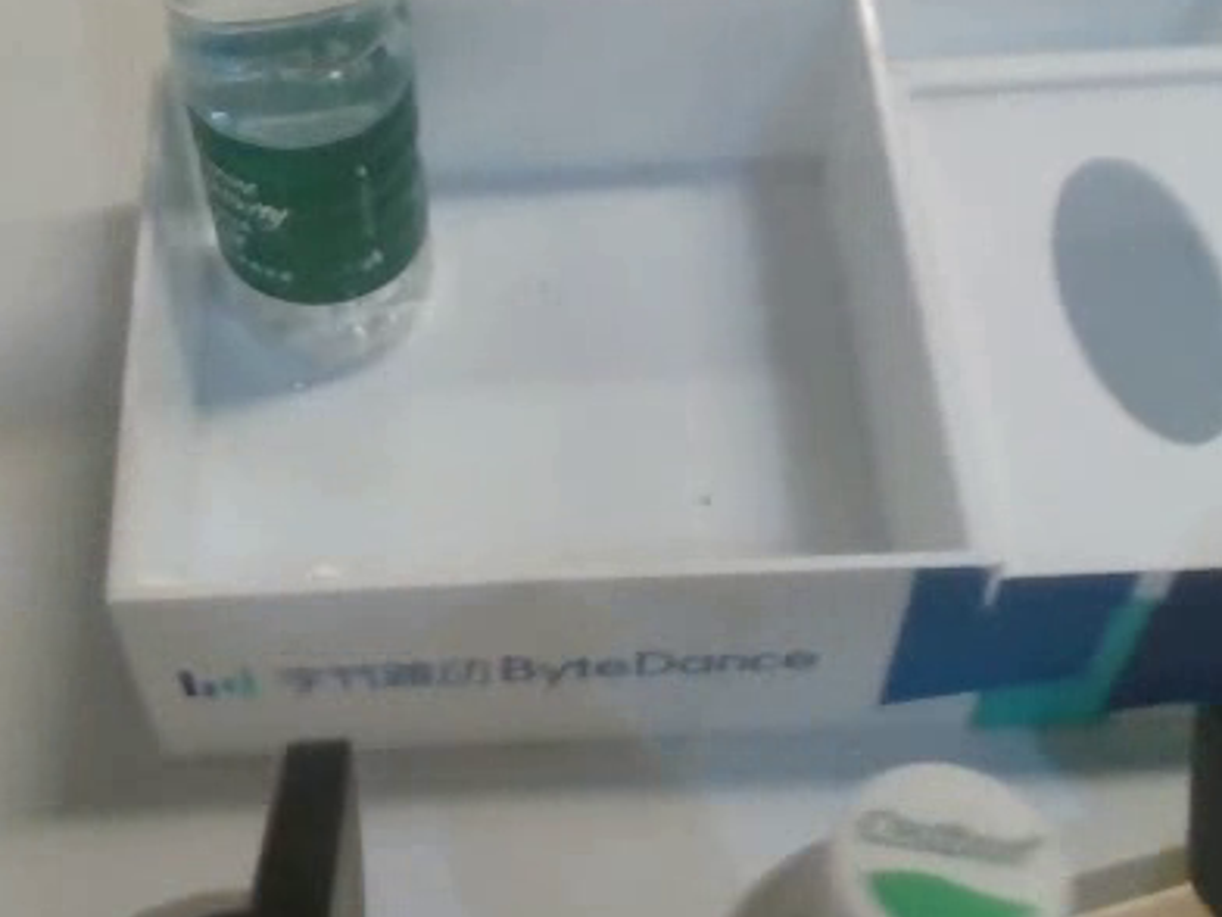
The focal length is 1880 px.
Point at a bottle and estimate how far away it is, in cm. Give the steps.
Pixel: (291, 32)
Opposite edges: (174, 52), (406, 26)
Size in the image = √((406 − 174)² + (52 − 26)²) = 233 px
Real size ≈ 5.7 cm
Distance from the camera = focal length × real size / size in the image = 1880 × 5.7 / 233 = 46.0 cm
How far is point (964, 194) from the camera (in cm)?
47.7
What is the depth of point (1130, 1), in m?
0.53
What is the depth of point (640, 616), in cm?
42.5
